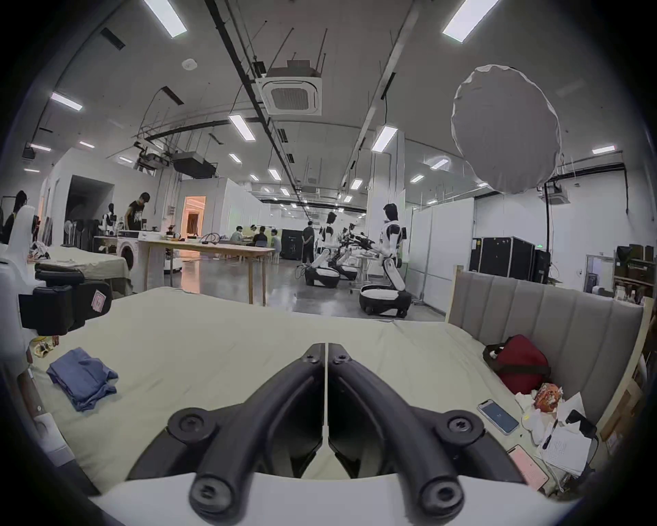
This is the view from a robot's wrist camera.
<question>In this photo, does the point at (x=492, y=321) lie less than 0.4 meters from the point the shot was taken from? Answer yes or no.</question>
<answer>No</answer>
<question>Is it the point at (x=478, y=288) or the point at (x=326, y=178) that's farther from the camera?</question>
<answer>The point at (x=326, y=178)</answer>
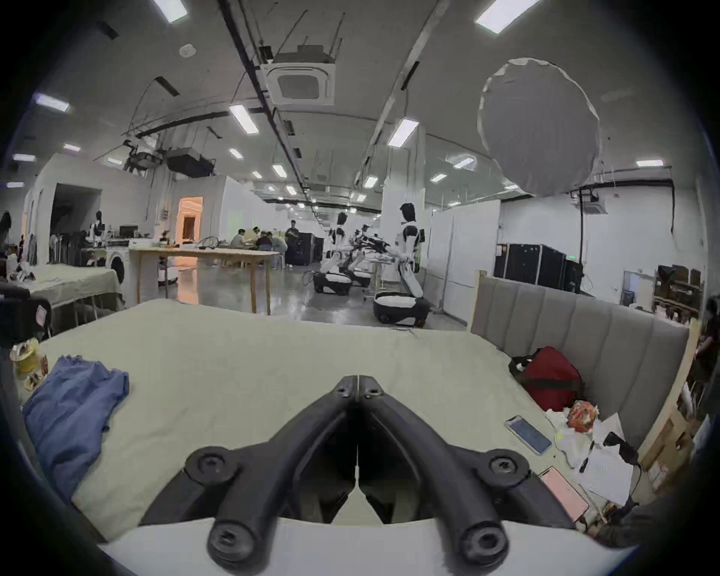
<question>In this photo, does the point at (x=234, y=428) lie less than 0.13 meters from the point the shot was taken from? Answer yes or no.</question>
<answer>No</answer>
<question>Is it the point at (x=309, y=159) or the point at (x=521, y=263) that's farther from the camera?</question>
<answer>The point at (x=309, y=159)</answer>
